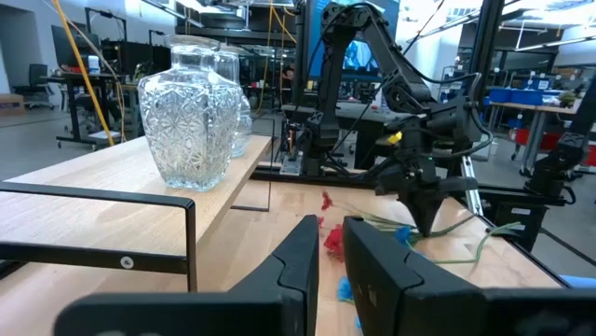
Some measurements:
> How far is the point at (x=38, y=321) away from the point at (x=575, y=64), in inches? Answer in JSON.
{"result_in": 211.1}
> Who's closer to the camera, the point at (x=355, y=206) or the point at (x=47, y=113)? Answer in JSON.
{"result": "point at (x=355, y=206)"}
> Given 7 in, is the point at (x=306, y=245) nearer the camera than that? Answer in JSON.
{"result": true}
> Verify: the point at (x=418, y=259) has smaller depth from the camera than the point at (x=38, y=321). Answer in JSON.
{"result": true}
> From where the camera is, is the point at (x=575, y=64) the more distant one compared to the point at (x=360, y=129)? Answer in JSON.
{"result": true}
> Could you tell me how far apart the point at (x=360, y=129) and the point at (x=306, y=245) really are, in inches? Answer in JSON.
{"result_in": 43.0}
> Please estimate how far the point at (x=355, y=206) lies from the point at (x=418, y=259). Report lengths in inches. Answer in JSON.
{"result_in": 23.8}
